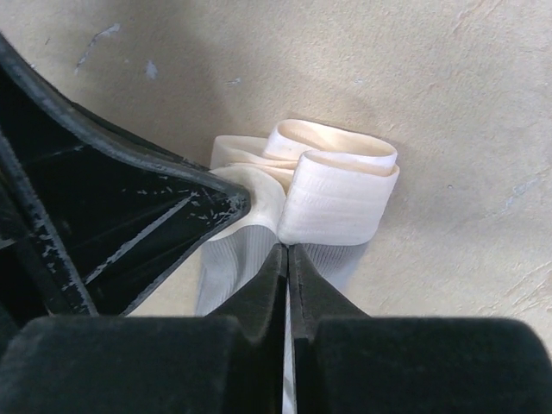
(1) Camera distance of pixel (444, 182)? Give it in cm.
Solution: 18.5 cm.
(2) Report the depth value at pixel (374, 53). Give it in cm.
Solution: 16.2 cm.
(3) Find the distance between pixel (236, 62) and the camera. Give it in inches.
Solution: 6.5 in.
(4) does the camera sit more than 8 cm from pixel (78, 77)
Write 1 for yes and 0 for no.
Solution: 1
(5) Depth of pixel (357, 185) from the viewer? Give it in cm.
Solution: 15.7 cm.
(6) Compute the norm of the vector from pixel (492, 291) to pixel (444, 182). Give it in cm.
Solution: 7.9 cm.
